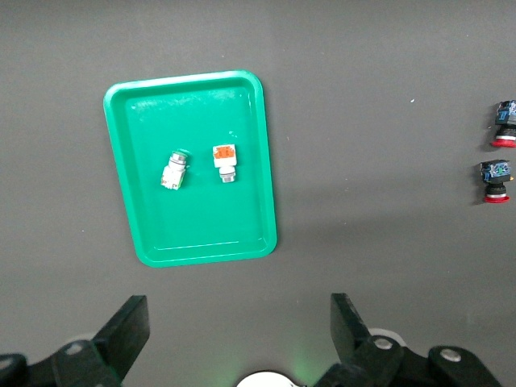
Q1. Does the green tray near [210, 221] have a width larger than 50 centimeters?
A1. No

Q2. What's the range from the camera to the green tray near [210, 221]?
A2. 0.594 meters

